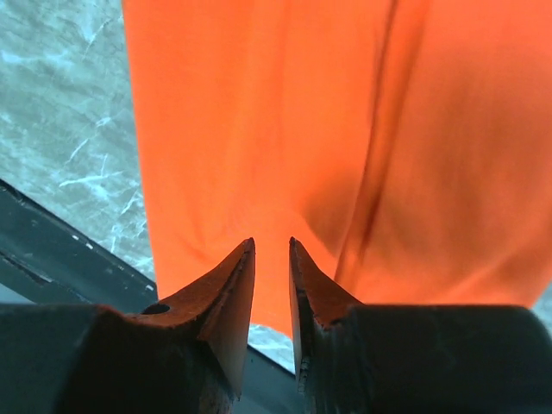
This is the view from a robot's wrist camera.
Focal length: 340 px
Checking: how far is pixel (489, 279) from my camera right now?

It's about 18.2 centimetres away.

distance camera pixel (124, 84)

16.2 centimetres, roughly.

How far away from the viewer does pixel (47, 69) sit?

16.6 centimetres, roughly.

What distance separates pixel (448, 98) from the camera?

Looks like 13.5 centimetres.

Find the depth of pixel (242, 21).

Depth: 13.4 centimetres.

